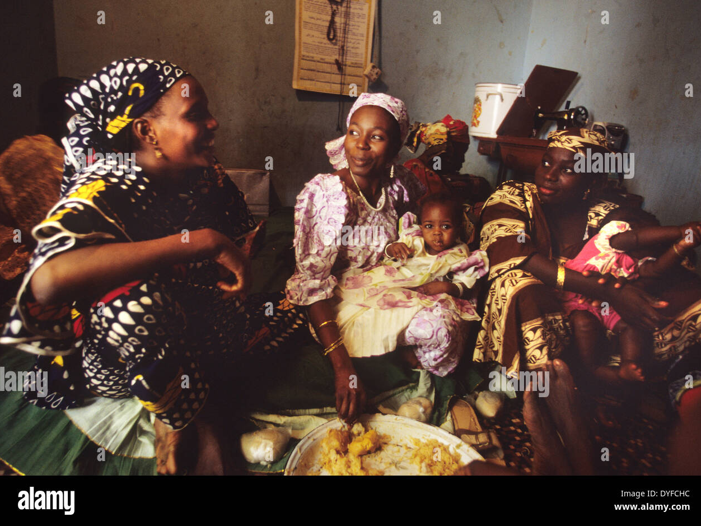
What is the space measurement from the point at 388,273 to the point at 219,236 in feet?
2.31

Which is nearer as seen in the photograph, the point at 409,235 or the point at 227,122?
the point at 409,235

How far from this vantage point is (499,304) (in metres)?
1.18

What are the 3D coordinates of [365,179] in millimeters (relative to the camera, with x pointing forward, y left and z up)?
(1363, -57, 308)

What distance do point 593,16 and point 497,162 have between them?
116cm

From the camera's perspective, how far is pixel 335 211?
128cm

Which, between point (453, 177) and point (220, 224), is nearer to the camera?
point (220, 224)

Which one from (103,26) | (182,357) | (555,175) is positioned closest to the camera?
(182,357)

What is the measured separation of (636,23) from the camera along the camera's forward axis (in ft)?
4.92

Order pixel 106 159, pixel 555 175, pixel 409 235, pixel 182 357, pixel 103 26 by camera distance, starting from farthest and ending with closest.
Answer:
pixel 103 26 → pixel 409 235 → pixel 555 175 → pixel 182 357 → pixel 106 159

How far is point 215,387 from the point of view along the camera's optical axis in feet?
3.77

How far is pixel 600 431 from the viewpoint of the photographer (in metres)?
1.09

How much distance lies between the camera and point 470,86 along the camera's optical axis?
277 cm

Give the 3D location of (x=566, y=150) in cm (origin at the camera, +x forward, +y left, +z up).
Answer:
(115, -67, 35)

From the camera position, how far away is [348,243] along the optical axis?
139 centimetres

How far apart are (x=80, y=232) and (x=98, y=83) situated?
1.10ft

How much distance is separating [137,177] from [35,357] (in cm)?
91

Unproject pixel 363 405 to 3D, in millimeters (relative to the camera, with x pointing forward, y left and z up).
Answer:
(1120, -38, -433)

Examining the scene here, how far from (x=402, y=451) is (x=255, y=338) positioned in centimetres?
59

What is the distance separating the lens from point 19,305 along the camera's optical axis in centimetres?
70

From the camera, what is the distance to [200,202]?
991 millimetres

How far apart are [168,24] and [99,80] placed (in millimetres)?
1573

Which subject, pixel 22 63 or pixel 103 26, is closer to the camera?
pixel 22 63
